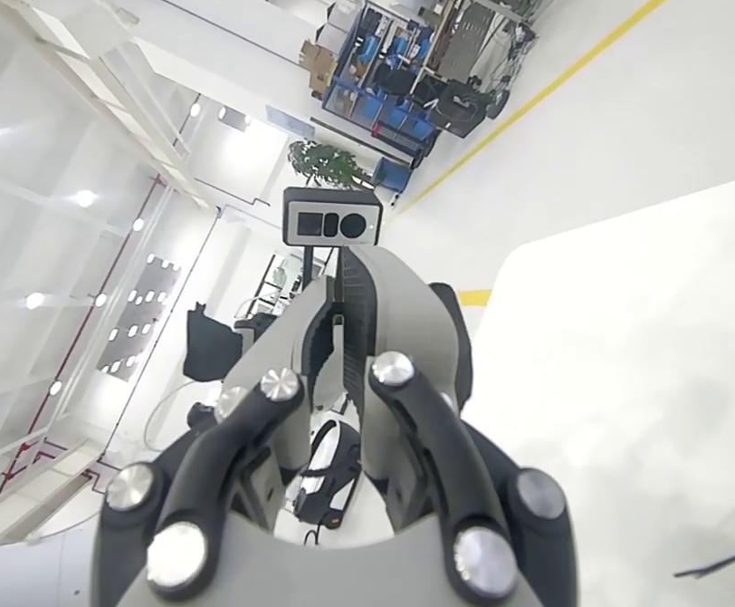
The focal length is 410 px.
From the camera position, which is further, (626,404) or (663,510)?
(626,404)

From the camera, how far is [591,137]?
2012 millimetres

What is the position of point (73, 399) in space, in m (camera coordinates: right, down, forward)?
(-6.490, 2.090, 8.496)

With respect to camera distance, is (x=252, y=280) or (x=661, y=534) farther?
(x=252, y=280)

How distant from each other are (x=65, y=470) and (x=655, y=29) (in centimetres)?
1108.0

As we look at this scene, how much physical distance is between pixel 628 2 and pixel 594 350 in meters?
2.653

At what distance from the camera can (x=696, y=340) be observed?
0.378m

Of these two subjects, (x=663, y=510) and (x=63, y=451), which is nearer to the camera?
(x=663, y=510)

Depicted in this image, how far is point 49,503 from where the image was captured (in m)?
7.914

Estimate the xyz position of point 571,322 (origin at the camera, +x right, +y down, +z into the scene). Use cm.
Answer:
(25.2, 2.1, 52.9)

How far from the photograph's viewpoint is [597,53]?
2268 millimetres

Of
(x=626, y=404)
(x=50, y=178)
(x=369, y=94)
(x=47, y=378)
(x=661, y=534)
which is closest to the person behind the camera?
(x=661, y=534)

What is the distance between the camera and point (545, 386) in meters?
0.526

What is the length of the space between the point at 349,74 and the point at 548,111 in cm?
341.6

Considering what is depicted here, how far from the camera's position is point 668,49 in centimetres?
173.2

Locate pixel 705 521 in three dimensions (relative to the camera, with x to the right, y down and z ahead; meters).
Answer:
(0.237, 0.152, 0.320)

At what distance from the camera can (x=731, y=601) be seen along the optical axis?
28.9 centimetres

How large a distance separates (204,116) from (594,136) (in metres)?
8.678

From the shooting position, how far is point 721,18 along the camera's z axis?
5.000ft

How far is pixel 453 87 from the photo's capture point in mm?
3734

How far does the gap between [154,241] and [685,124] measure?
9309 millimetres

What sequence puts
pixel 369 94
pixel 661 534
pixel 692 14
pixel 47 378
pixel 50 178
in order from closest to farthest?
1. pixel 661 534
2. pixel 692 14
3. pixel 369 94
4. pixel 50 178
5. pixel 47 378

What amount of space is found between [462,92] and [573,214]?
7.925 ft
